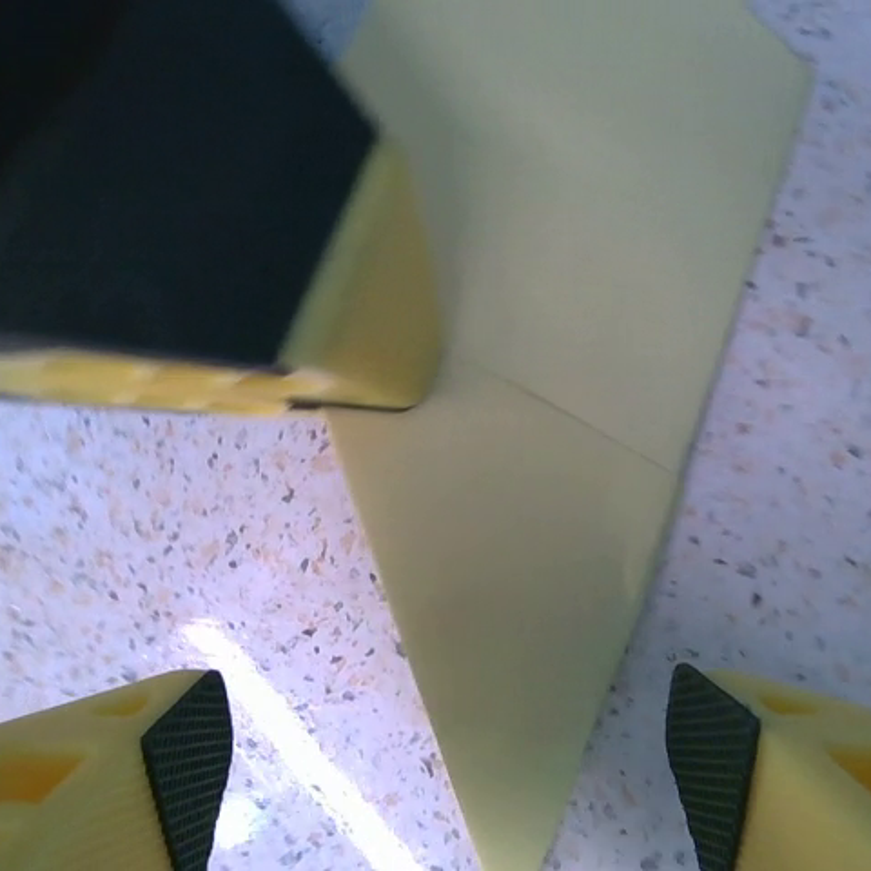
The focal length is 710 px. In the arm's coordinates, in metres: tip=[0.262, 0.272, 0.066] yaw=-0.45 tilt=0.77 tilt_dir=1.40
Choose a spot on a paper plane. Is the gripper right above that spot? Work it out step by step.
Paper plane: pixel (556, 456)
Where the gripper would land: (514, 685)
Gap right in the picture ≈ 0.010 m
Gap up in the picture ≈ 0.045 m
Picture right, in the arm's axes = (cos(yaw), sin(yaw)) = (cos(-0.45), sin(-0.45)) = (0.900, -0.435)
Picture up, in the arm's axes = (-sin(yaw), cos(yaw)) = (0.435, 0.900)
Move = gap right × picture right + gap up × picture up = 0.010 × (0.900, -0.435) + 0.045 × (0.435, 0.900) = (0.029, 0.036) m
Goal = tip + move = (0.262, 0.272) + (0.029, 0.036) = (0.291, 0.308) m
Length of the move = √(0.029² + 0.036²) = 0.046 m
Lined up (within 0.02 m)? 0.046 ≥ 0.02, so no
